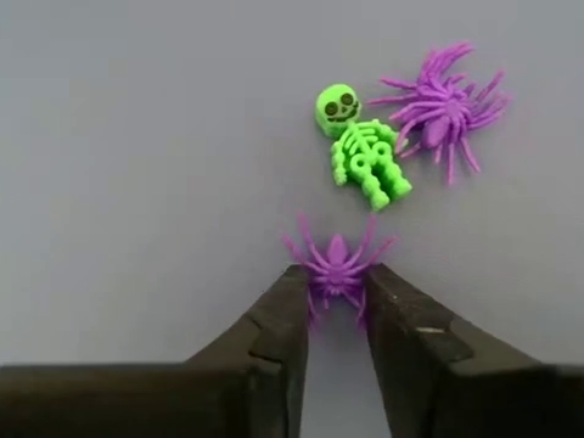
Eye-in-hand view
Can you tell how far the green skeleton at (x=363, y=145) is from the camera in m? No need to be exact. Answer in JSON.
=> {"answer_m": 0.10}
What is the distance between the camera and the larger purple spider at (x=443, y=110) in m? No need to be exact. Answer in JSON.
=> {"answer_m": 0.10}
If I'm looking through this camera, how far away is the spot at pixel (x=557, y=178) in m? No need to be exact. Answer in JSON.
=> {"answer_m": 0.10}
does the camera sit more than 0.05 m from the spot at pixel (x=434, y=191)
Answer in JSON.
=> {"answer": true}
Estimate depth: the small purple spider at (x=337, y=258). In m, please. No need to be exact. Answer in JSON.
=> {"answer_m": 0.11}
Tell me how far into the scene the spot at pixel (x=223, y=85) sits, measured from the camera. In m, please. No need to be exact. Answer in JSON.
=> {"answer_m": 0.12}
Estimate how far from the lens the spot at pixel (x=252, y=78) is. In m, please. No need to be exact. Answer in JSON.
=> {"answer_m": 0.12}
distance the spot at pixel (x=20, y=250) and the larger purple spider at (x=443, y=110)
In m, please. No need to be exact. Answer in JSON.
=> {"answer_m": 0.13}
